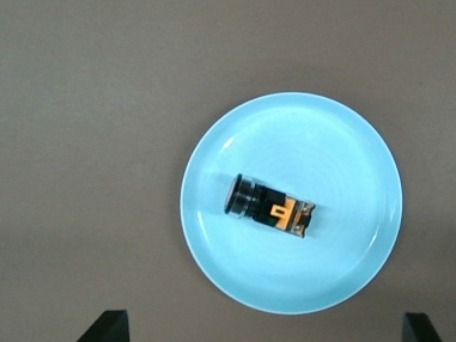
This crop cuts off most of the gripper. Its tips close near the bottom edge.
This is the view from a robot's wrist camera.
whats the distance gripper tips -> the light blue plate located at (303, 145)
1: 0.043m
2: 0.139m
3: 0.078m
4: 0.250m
4: 0.250m
